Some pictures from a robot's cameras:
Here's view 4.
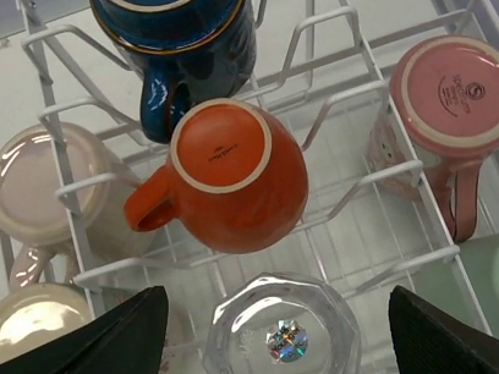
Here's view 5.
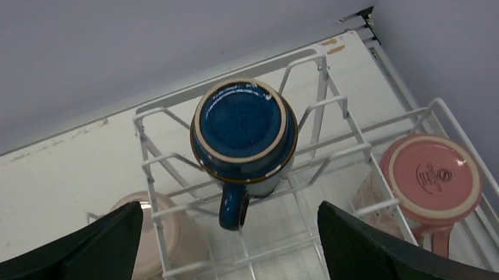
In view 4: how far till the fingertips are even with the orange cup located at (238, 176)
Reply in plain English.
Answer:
The forward offset of the orange cup located at (238, 176) from the gripper's fingertips along the gripper's pointing direction is 1.7 inches.
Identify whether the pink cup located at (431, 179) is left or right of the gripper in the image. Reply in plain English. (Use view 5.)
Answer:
The pink cup located at (431, 179) is positioned to the gripper's right.
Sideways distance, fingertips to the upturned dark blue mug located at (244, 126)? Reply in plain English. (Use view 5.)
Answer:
The TCP must translate sideways to align with the upturned dark blue mug located at (244, 126), by 0.3 inches to the right.
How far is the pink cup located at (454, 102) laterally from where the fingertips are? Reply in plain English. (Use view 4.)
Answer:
Lining my fingers up with the pink cup located at (454, 102) takes a sideways move of 4.4 inches to the right.
